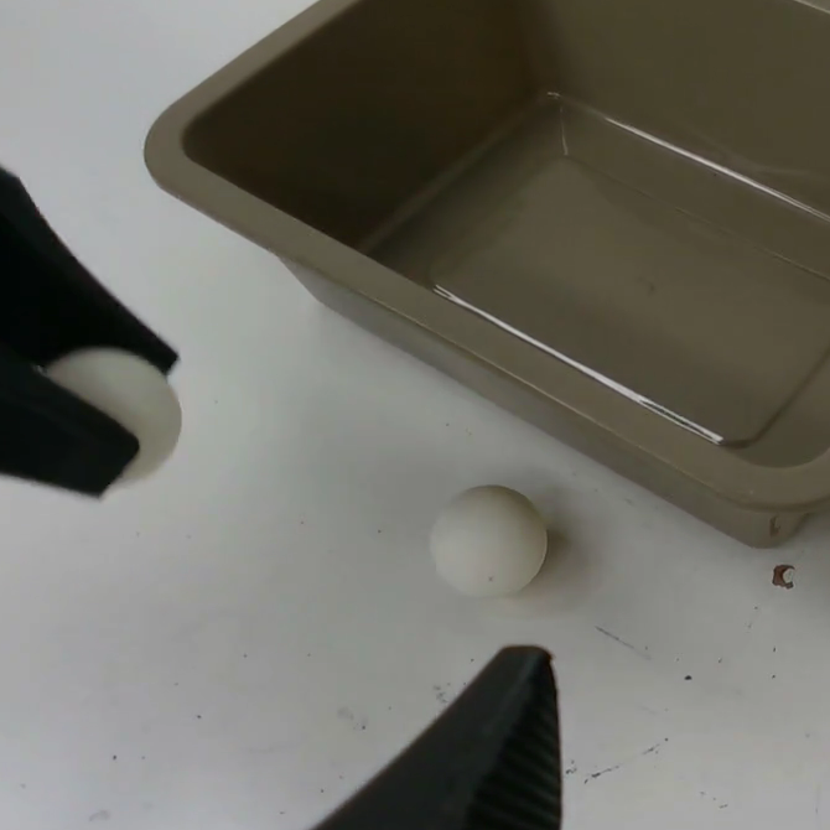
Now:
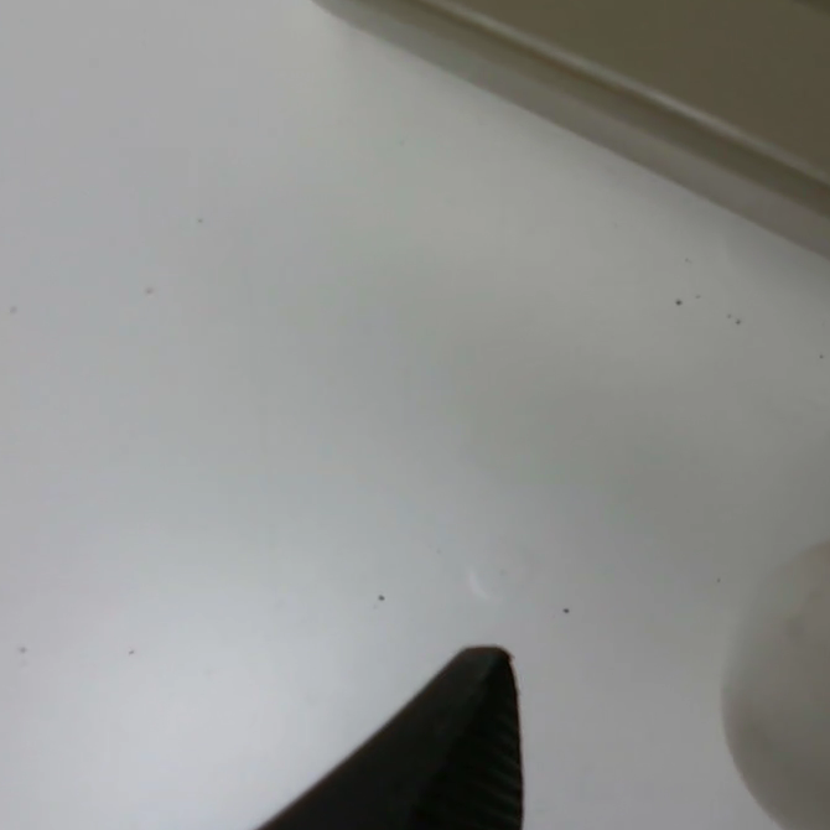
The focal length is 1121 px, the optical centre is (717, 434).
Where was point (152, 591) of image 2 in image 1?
[201, 515]
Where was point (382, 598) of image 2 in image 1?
[301, 523]
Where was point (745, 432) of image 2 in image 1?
[463, 473]
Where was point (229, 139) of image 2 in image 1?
[264, 345]
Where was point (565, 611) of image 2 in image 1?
[377, 531]
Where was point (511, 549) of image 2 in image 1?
[359, 508]
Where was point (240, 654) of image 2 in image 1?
[236, 540]
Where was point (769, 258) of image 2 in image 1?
[486, 411]
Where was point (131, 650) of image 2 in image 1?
[188, 536]
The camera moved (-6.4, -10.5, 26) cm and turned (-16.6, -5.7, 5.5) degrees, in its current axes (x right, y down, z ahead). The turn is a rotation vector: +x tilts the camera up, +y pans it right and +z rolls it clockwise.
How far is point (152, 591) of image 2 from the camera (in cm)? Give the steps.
In image 1: (201, 515)
Lens distortion: small
Without the rotation = (201, 515) rotated by (16.6, 5.7, -5.5) degrees = (319, 233)
Disparity in y = 233 - 591 = -358 px
Pixels from centre = 233 - 434 = -201 px
Depth = (focal length * move down - pixels from centre * move ahead) / disparity = (1121 * (-10.5) - (-201) * 26) / (-358) = (-11770.5 - (-5226)) / (-358) = -6544.5 / (-358) = 18.3 cm
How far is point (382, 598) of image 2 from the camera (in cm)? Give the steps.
In image 1: (301, 523)
Lens distortion: small
Without the rotation = (301, 523) rotated by (16.6, 5.7, -5.5) degrees = (414, 231)
Disparity in y = 231 - 598 = -367 px
Pixels from centre = 231 - 434 = -203 px
Depth = (focal length * move down - pixels from centre * move ahead) / disparity = (1121 * (-10.5) - (-203) * 26) / (-367) = (-11770.5 - (-5278)) / (-367) = -6492.5 / (-367) = 17.7 cm
